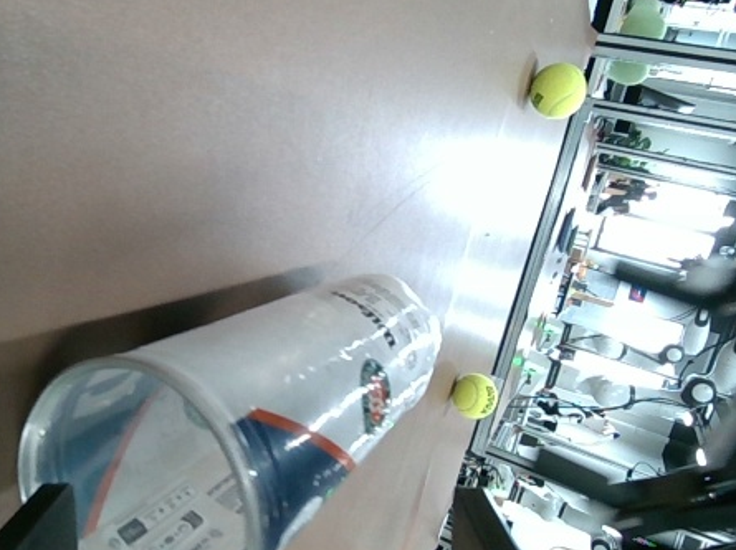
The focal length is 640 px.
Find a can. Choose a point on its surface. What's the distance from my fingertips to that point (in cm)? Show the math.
Where the fingertips would meet: pixel (264, 523), depth: about 16.4 cm
Can: pixel (194, 463), depth: about 20.3 cm
Ahead = object depth - fingertip depth = 20.3 - 16.4 = 3.9 cm
Right of the fingertips: about -2.5 cm
Down from the fingertips: about -0.5 cm
Straight-line distance = sqrt(ahead^2 + right^2 + down^2) = sqrt(3.9^2 + (-2.5)^2 + (-0.5)^2) = 4.7 cm
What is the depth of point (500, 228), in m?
0.94
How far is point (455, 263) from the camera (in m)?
0.70
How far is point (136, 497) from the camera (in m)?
0.19
